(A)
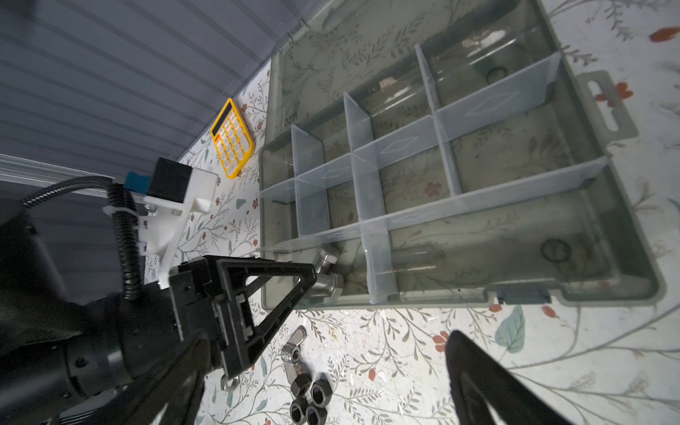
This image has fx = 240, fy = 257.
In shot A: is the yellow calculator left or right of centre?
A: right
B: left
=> B
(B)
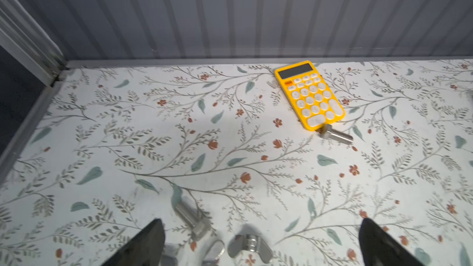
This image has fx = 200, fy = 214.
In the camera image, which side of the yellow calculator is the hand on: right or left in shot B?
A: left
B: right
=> A
